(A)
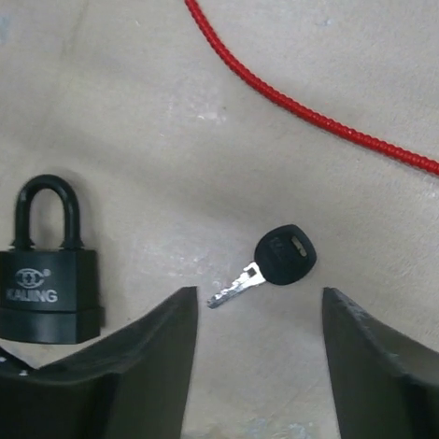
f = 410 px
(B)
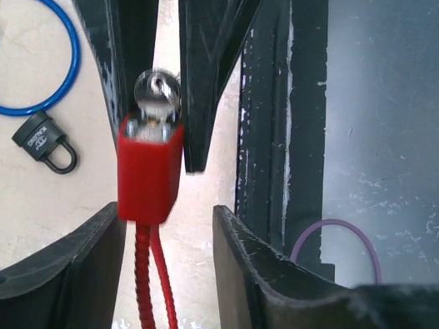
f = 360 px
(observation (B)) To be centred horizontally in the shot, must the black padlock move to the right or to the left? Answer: right
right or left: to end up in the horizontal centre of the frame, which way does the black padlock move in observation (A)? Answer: right
